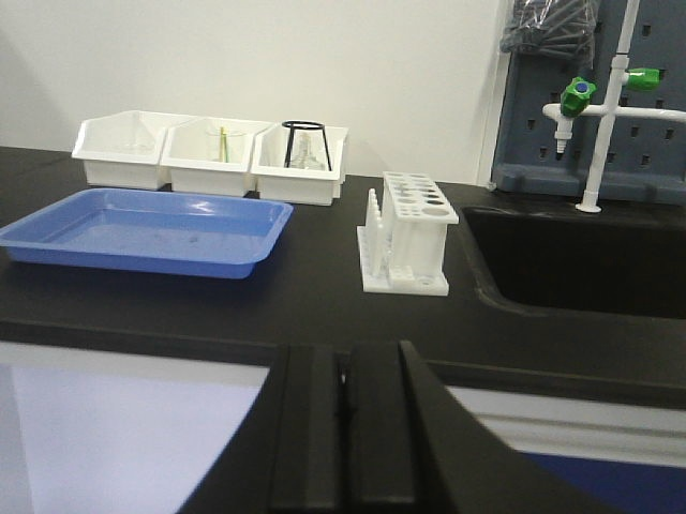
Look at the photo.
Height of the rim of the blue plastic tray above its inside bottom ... 3.1 cm
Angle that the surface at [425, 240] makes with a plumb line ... 8 deg
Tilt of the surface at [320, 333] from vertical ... 90 deg
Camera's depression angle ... 22 deg
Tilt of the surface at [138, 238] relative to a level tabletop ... 1 deg
